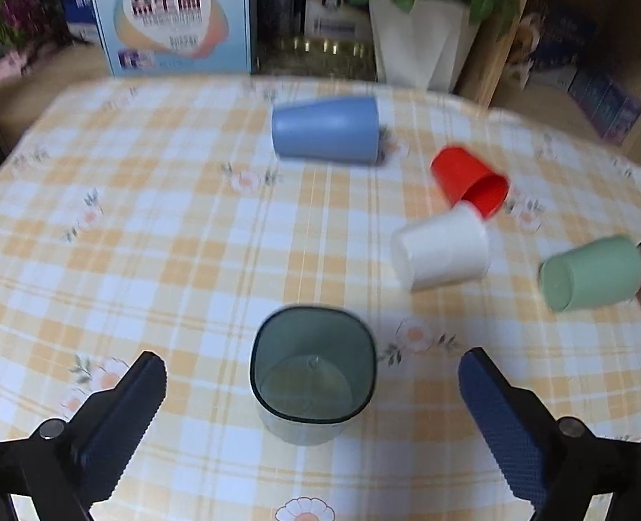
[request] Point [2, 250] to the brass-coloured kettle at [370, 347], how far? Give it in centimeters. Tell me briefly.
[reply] The camera can't see the brass-coloured kettle from here.
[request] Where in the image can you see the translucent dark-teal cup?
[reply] [313, 376]
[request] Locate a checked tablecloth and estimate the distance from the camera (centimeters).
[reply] [171, 257], 30.1 cm
